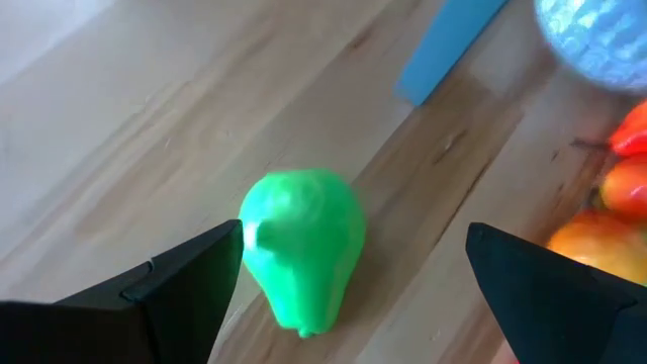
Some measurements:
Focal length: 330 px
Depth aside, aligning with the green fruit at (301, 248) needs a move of 2 cm to the left and 0 cm down.
